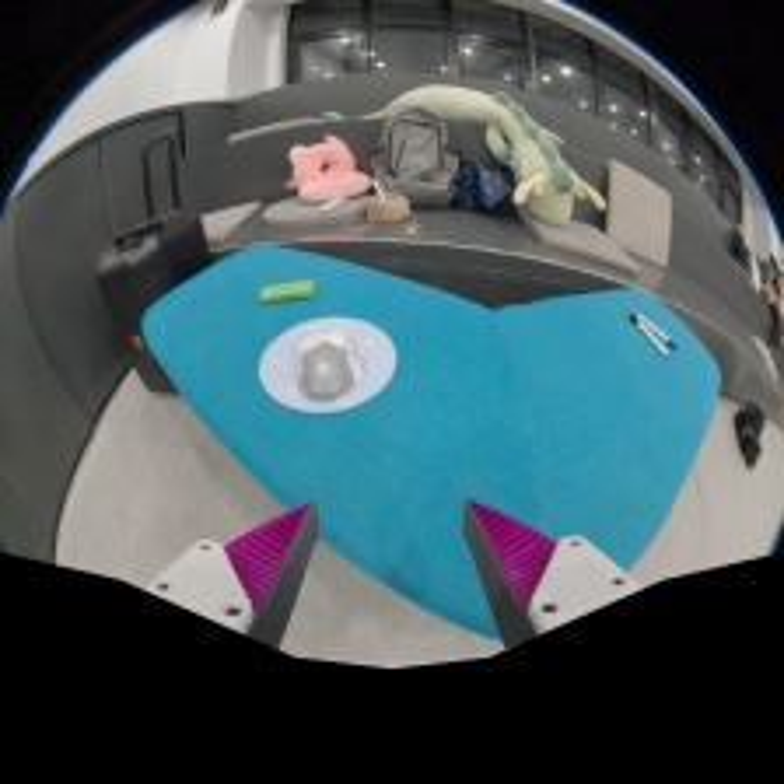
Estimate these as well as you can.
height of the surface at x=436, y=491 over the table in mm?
0
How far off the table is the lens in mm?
295
